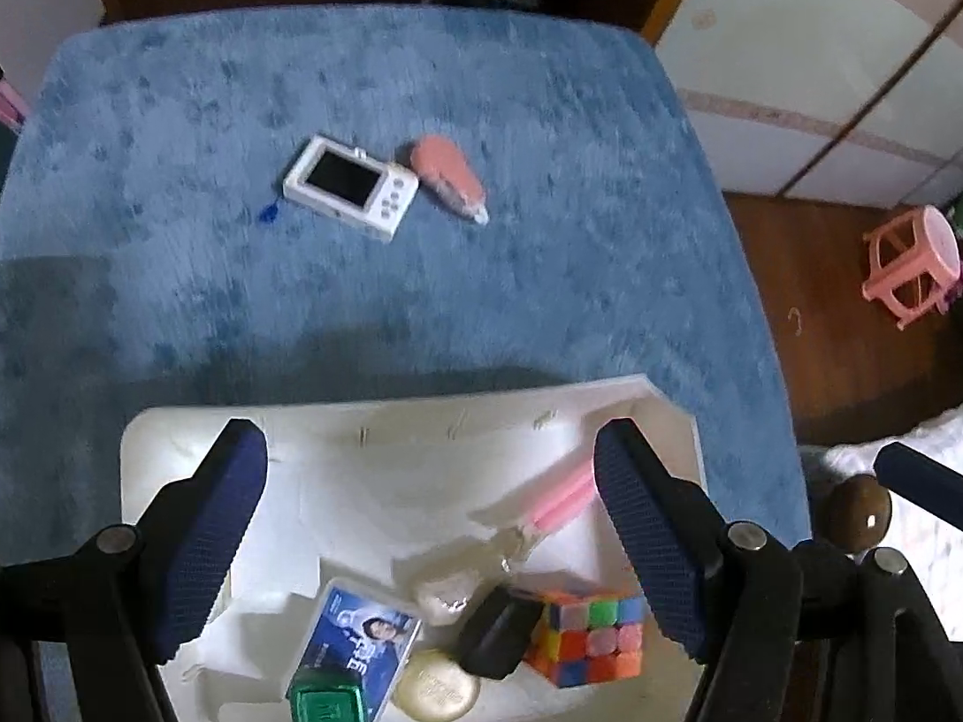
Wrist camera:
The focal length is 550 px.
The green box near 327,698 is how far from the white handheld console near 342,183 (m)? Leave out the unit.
0.328
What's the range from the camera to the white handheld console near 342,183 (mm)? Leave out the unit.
385
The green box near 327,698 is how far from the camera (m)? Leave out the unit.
0.206
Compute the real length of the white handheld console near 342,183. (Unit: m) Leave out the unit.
0.089
